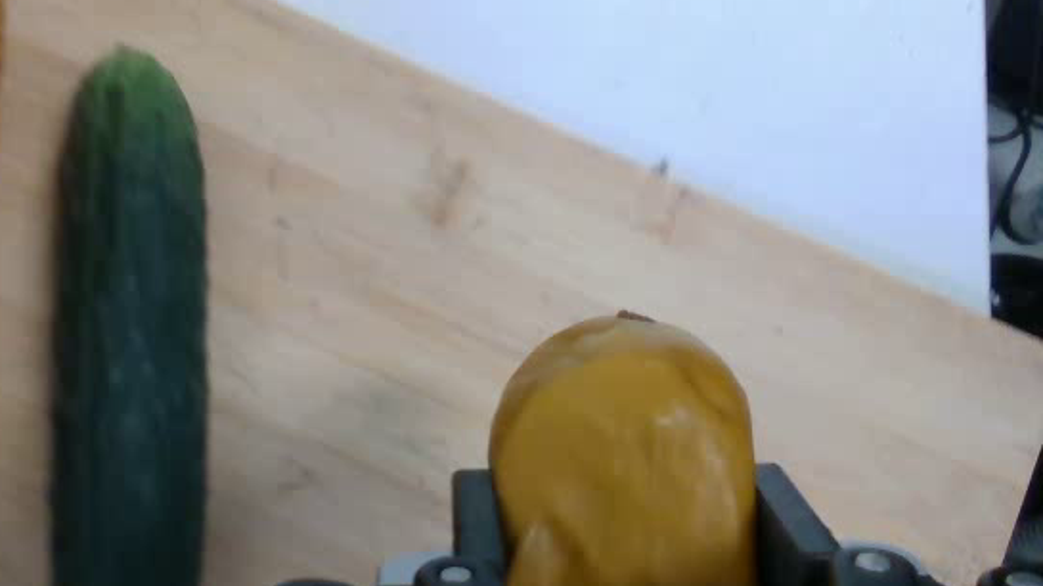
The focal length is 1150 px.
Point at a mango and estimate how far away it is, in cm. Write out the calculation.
Pixel: (630, 496)
Edge pixels: (502, 517), (755, 507)
Size in the image = sqrt((755 - 502)**2 + (517 - 507)**2) = 253 px
True size ~ 3.9 cm
Distance = focal length * true size / size in the image = 1150 * 3.9 / 253 = 17.7 cm
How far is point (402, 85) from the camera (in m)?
0.348
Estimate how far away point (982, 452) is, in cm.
33.6
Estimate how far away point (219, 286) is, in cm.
32.9
